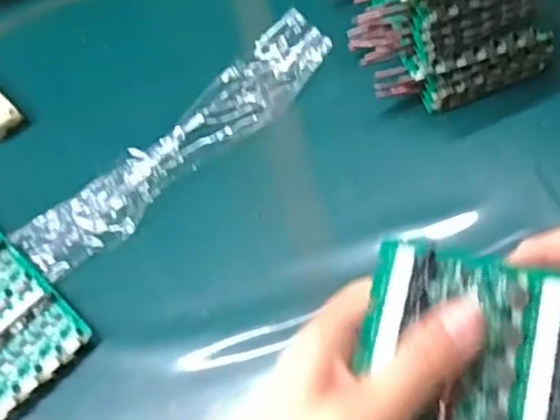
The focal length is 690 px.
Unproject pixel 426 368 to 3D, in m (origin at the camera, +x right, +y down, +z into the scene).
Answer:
(0.055, 0.059, 0.259)

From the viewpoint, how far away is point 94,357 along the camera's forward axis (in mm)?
519

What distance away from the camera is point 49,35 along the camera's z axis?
66.2 centimetres

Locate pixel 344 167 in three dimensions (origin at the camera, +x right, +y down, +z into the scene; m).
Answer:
(0.051, -0.033, 0.532)

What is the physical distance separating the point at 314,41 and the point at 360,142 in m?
0.103

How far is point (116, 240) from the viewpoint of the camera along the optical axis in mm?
555

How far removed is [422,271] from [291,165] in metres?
0.269

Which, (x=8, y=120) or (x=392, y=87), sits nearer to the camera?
(x=392, y=87)

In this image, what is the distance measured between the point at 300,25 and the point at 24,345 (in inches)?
12.01

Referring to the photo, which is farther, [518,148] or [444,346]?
[518,148]

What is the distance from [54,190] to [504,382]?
40.7 cm

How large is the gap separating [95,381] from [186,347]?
59 millimetres

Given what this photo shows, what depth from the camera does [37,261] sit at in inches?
21.93

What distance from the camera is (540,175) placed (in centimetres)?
48.5

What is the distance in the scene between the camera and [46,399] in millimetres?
515

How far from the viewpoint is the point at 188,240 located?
537 millimetres

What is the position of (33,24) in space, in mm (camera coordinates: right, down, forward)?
(-211, -168, 674)

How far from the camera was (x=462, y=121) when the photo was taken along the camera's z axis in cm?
52.3

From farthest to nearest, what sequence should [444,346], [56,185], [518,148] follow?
[56,185] → [518,148] → [444,346]

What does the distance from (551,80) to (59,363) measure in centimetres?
40.5

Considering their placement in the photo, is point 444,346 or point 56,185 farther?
point 56,185

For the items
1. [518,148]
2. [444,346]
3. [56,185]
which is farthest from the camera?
[56,185]

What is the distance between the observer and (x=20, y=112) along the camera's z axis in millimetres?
621
